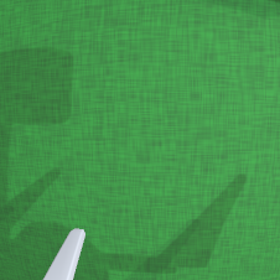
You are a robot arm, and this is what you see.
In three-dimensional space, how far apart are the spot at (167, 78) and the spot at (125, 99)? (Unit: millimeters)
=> 30 millimeters.
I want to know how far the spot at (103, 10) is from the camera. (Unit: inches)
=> 7.0 inches.
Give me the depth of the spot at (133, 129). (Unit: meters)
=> 0.188 meters.
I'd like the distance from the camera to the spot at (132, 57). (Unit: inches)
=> 7.1 inches.
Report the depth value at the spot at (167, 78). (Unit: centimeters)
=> 17.8 centimeters.
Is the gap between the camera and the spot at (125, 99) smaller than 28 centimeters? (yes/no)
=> Yes.
